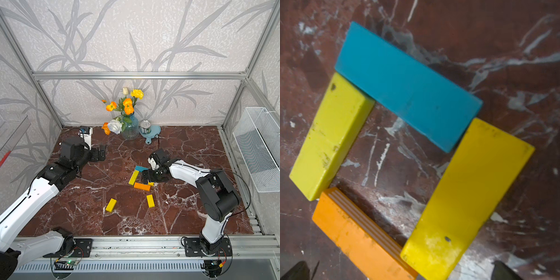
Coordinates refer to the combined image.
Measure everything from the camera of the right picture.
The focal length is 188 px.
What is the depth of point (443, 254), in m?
0.109
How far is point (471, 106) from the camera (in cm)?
9.3
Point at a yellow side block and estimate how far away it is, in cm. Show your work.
Pixel: (468, 199)
Edge pixels: (417, 271), (505, 132)
Apparent size = √((505 - 417)² + (271 - 132)²) = 165 px
True size ≈ 9.0 cm
Depth = focal length · true size / apparent size = 188 · 9.0 / 165 = 10.3 cm
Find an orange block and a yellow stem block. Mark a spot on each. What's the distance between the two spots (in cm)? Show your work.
Orange block: at (366, 246), depth ≈ 13.2 cm
Yellow stem block: at (331, 135), depth ≈ 13.2 cm
Offset in the image plane ≈ 7.6 cm
Depth offset = 13.2 - 13.2 = 0.0 cm
Total distance = √(offset in the image plane² + depth offset²) = √(7.6² + 0.0²) = 7.6 cm
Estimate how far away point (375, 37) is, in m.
0.109
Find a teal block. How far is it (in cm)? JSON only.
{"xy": [407, 88], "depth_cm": 10.5}
